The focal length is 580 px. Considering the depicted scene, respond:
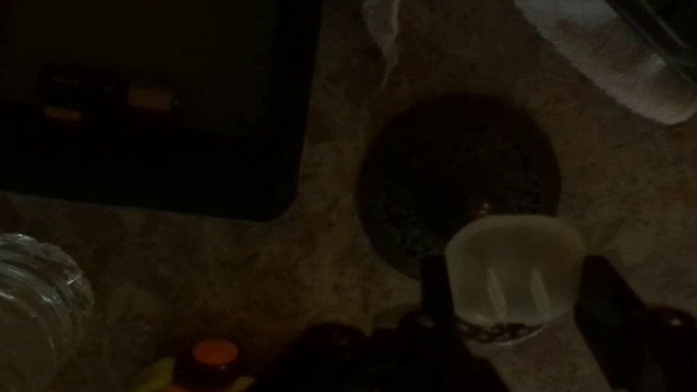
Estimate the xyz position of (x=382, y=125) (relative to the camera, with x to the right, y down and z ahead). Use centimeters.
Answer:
(1.5, -3.1, 25.5)

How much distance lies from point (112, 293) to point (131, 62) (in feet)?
0.36

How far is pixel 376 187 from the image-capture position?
26.0 centimetres

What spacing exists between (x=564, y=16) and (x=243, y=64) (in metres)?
0.13

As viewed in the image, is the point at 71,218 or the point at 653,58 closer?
the point at 653,58

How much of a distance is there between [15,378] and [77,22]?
0.440 feet

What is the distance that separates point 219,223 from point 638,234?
0.660 feet

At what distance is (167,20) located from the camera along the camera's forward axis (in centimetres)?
23.7

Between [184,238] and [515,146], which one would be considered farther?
[184,238]

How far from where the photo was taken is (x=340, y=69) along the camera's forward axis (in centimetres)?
24.6

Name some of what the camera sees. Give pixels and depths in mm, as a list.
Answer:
- stand [458,170]: 248 mm
- box [290,127]: 217 mm

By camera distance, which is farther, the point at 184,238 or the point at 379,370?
the point at 184,238

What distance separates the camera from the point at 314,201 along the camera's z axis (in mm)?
269

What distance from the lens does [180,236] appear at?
276 mm

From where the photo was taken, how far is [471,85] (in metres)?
0.25

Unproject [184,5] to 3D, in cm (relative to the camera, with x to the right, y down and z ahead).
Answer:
(-6.2, -7.3, 23.5)

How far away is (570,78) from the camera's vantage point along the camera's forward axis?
246 millimetres

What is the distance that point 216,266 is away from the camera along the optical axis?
281 millimetres
